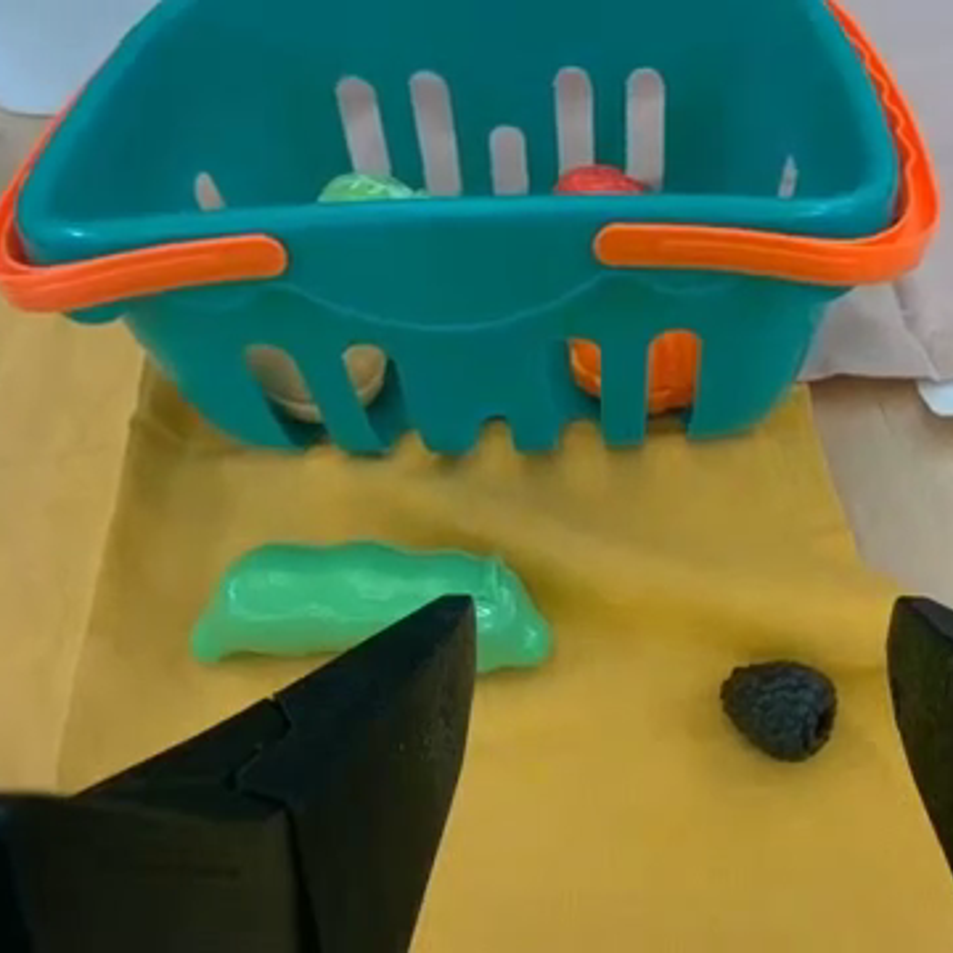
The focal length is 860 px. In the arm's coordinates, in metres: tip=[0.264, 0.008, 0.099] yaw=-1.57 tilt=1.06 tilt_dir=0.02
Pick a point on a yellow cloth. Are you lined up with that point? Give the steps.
Yellow cloth: pixel (639, 843)
Spot straight below the gripper: (671, 883)
Offset right in the image ≈ -0.007 m
Offset up in the image ≈ 0.008 m
Image right, in the arm's axes = (cos(yaw), sin(yaw)) = (cos(-1.57), sin(-1.57)) = (0.001, -1.000)
Image up, in the arm's axes = (-sin(yaw), cos(yaw)) = (1.000, 0.001)
Move = offset right × image right + offset up × image up = -0.007 × (0.001, -1.000) + 0.008 × (1.000, 0.001) = (0.008, 0.007) m
Target = tip + move = (0.264, 0.008) + (0.008, 0.007) = (0.272, 0.015) m
Length of the move = √(0.008² + 0.007²) = 0.011 m
Lined up (within 0.02 m)? 0.011 < 0.02, so yes
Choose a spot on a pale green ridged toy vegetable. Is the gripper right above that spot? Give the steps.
Pale green ridged toy vegetable: pixel (303, 596)
Spot straight below the gripper: (671, 883)
Offset right in the image ≈ -0.090 m
Offset up in the image ≈ 0.060 m
Image right, in the arm's axes = (cos(yaw), sin(yaw)) = (cos(-1.57), sin(-1.57)) = (0.001, -1.000)
Image up, in the arm's axes = (-sin(yaw), cos(yaw)) = (1.000, 0.001)
Move = offset right × image right + offset up × image up = -0.090 × (0.001, -1.000) + 0.060 × (1.000, 0.001) = (0.060, 0.090) m
Target = tip + move = (0.264, 0.008) + (0.060, 0.090) = (0.324, 0.098) m
Length of the move = √(0.060² + 0.090²) = 0.108 m
Lined up (within 0.02 m)? 0.108 ≥ 0.02, so no
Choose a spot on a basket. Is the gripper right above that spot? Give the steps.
Basket: pixel (469, 279)
Spot straight below the gripper: (671, 883)
Offset right in the image ≈ -0.042 m
Offset up in the image ≈ 0.098 m
Image right, in the arm's axes = (cos(yaw), sin(yaw)) = (cos(-1.57), sin(-1.57)) = (0.001, -1.000)
Image up, in the arm's axes = (-sin(yaw), cos(yaw)) = (1.000, 0.001)
Move = offset right × image right + offset up × image up = -0.042 × (0.001, -1.000) + 0.098 × (1.000, 0.001) = (0.098, 0.042) m
Target = tip + move = (0.264, 0.008) + (0.098, 0.042) = (0.362, 0.050) m
Length of the move = √(0.098² + 0.042²) = 0.107 m
Lined up (within 0.02 m)? 0.107 ≥ 0.02, so no
